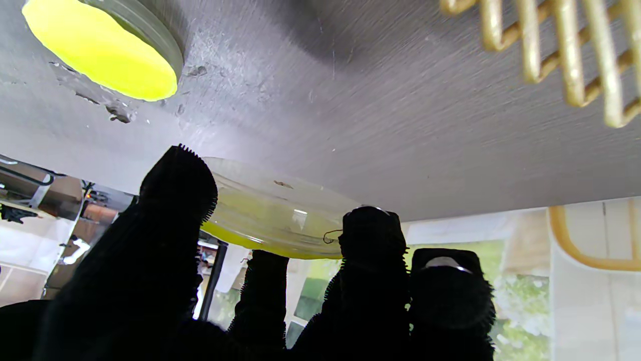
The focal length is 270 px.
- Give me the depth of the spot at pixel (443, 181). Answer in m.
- 0.314m
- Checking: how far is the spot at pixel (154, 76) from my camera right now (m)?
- 0.200m
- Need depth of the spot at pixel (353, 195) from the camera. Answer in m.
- 0.433m
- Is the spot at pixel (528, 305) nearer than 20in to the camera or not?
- Yes
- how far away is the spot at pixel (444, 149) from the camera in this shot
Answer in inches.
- 9.8in
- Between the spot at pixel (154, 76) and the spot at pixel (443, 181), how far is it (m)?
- 0.299m
